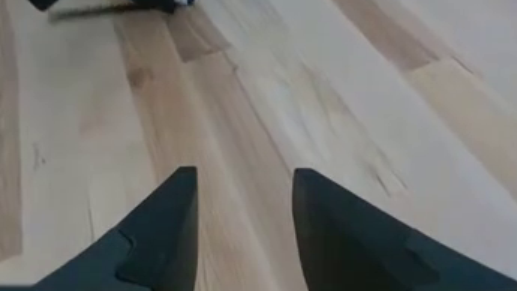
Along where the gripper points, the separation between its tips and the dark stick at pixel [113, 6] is 346mm.
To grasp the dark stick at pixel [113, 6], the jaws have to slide left.
